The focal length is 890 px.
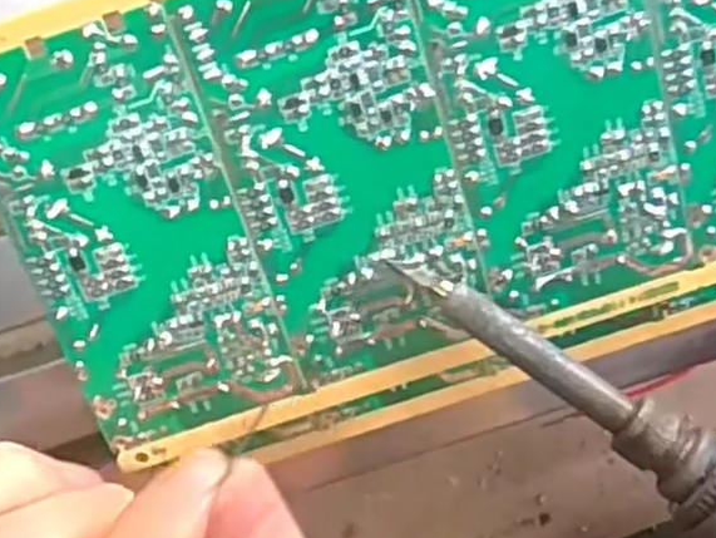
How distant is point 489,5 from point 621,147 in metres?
0.040

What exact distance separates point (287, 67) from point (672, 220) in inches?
3.37

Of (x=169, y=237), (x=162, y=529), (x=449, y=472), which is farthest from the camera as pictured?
(x=449, y=472)

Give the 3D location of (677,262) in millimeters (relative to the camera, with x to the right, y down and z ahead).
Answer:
(68, -1, 189)

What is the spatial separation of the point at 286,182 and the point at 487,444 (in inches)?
5.52

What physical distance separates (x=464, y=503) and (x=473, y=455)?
15mm

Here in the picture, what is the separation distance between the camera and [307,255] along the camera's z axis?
0.182 metres

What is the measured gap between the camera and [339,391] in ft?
0.637

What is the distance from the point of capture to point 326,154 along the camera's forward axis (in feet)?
0.575

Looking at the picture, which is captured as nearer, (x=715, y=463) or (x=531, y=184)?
(x=715, y=463)

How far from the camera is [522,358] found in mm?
173

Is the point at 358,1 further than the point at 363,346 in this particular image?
No

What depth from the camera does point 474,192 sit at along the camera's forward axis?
0.180m

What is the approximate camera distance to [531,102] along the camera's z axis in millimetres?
175

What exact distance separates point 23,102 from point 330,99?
0.057 meters

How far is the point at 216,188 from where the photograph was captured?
176 millimetres

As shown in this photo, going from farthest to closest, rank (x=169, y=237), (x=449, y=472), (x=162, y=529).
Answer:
(x=449, y=472)
(x=169, y=237)
(x=162, y=529)

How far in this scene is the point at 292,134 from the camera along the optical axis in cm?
17.3

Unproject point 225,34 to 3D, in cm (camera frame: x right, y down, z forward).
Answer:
(-2.5, -4.4, 16.6)

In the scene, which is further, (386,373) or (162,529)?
(386,373)

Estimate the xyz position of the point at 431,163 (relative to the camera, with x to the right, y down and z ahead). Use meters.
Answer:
(0.015, -0.021, 0.178)

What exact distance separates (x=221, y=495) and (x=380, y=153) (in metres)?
0.072

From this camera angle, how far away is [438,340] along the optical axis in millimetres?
191
